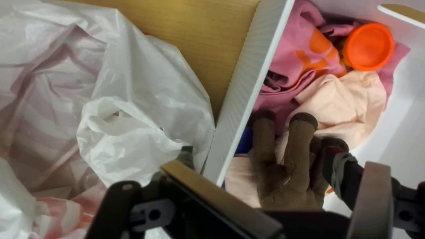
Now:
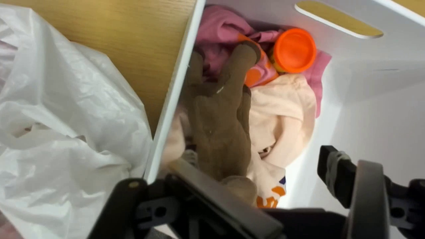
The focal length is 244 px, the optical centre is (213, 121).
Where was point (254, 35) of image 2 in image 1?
[326, 28]
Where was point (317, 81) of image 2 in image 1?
[389, 75]
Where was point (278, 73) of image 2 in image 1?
[347, 69]
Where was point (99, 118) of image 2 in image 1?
[172, 108]
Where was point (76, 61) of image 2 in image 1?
[153, 57]
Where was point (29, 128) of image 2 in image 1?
[116, 114]
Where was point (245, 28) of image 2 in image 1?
[317, 19]
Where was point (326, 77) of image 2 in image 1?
[399, 70]
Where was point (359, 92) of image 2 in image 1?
out of view
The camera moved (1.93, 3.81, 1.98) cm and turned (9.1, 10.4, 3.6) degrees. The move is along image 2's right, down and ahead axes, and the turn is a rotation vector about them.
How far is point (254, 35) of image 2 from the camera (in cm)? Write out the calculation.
Match in image 1: (326, 28)
Lens distortion: small
Corrected for the turn = (326, 28) rotated by (-9.1, -10.4, -3.6) degrees = (268, 70)
Shift in y = 70 - 35 = 35 px
Pixels from centre = 70 - 121 = -51 px
Depth = (focal length · move down - pixels from centre · move ahead) / shift = (244 · 3.81 - (-51) · 1.98) / 35 = (929.64 - (-100.98)) / 35 = 1030.62 / 35 = 29.4 cm
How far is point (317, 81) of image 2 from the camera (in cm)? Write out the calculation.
Match in image 1: (389, 75)
Lens distortion: small
Corrected for the turn = (389, 75) rotated by (-9.1, -10.4, -3.6) degrees = (325, 109)
Shift in y = 109 - 81 = 28 px
Pixels from centre = 109 - 121 = -12 px
Depth = (focal length · move down - pixels from centre · move ahead) / shift = (244 · 3.81 - (-12) · 1.98) / 28 = (929.64 - (-23.76)) / 28 = 953.4 / 28 = 34.0 cm
